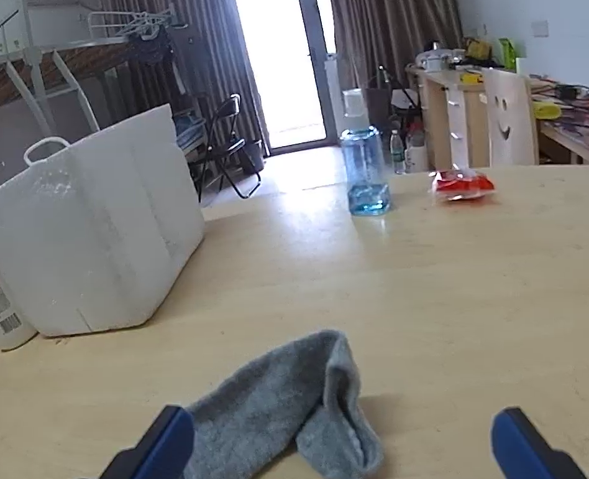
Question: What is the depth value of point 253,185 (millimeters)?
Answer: Around 3111 millimeters.

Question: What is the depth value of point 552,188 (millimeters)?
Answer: Around 364 millimeters.

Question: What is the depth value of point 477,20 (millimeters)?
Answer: Around 2367 millimeters.

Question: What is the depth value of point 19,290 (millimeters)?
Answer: Around 304 millimeters.

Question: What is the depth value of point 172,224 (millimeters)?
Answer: Around 367 millimeters.

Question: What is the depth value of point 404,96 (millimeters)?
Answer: Around 2738 millimeters.

